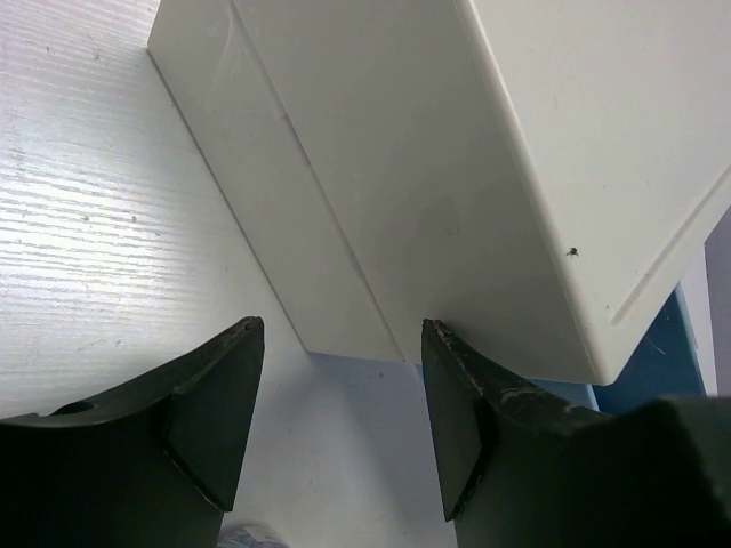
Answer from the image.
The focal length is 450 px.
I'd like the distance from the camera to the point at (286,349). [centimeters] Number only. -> 23.6
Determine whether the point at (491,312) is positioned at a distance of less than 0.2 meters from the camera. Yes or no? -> Yes.
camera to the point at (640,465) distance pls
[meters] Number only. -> 0.039
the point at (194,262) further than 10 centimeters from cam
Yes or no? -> Yes.
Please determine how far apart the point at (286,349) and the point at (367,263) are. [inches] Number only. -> 3.8
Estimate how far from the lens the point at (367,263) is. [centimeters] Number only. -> 16.0
